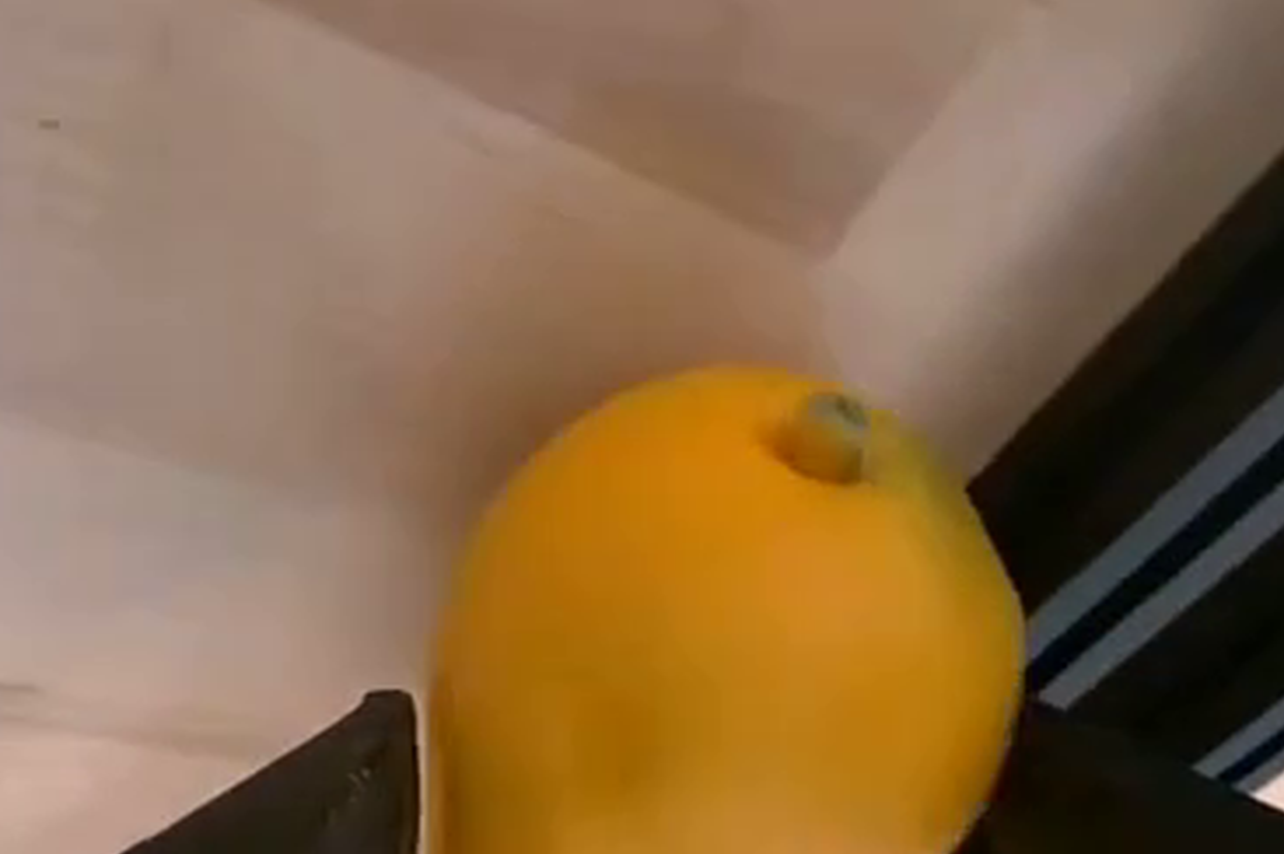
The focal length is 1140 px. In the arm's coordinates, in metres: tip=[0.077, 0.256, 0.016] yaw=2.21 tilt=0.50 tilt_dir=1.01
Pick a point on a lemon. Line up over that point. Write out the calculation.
Lemon: pixel (722, 712)
Spot straight below the gripper: (717, 742)
Gap right in the picture ≈ -0.003 m
Gap up in the picture ≈ 0.018 m
Picture right, in the arm's axes = (cos(yaw), sin(yaw)) = (cos(2.21), sin(2.21)) = (-0.597, 0.803)
Picture up, in the arm's axes = (-sin(yaw), cos(yaw)) = (-0.803, -0.597)
Move = gap right * picture right + gap up * picture up = -0.003 * (-0.597, 0.803) + 0.018 * (-0.803, -0.597) = (-0.013, -0.013) m
Goal = tip + move = (0.077, 0.256) + (-0.013, -0.013) = (0.064, 0.243) m
Length of the move = sqrt((-0.013)^2 + (-0.013)^2) = 0.018 m
Lined up to begin with (within 0.02 m)? 0.018 < 0.02, so yes
